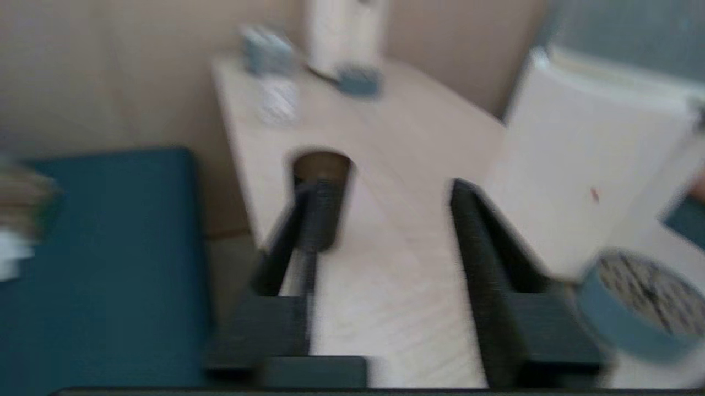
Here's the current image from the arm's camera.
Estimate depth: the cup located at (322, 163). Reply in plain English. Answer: Depth: 40.6 centimetres.
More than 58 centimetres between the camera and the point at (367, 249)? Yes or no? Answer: no
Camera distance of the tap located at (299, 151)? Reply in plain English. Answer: I'd need a view that shows the tap, and this one doesn't.
